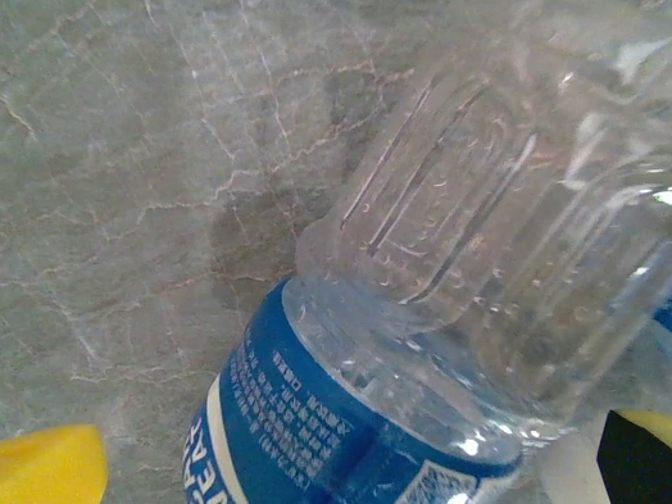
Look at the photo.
Tell me if the blue-labelled bottle seen at 363,427 is nearer to the camera than 10 cm.
yes

Is the point at 110,472 nearer the camera than the point at 271,450 is?
no

Quick one: depth of the point at 27,422?
I'd say 16.5 cm.

What's the camera depth reading for the point at 114,146?
The depth is 13.8 cm.

Would you say the point at 464,181 sits under 6 cm away from the camera?
no

